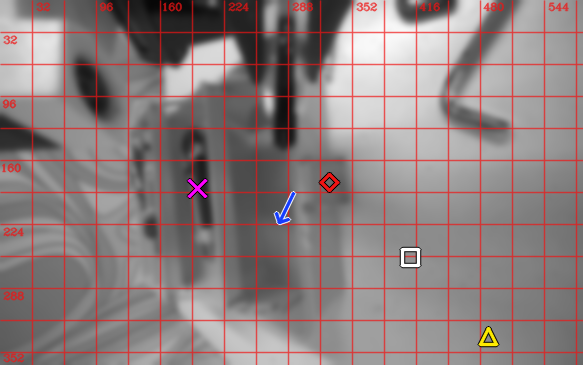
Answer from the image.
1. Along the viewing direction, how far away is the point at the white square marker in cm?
The point at the white square marker sits about 18.8 centimetres away.
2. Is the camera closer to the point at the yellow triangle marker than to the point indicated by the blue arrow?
yes
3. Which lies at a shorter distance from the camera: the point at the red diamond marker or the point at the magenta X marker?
The point at the red diamond marker is closer to the camera.
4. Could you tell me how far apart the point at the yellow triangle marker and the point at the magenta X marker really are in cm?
It's about 31.1 centimetres.
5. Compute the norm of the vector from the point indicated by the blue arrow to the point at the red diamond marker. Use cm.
I get 11.5 centimetres.
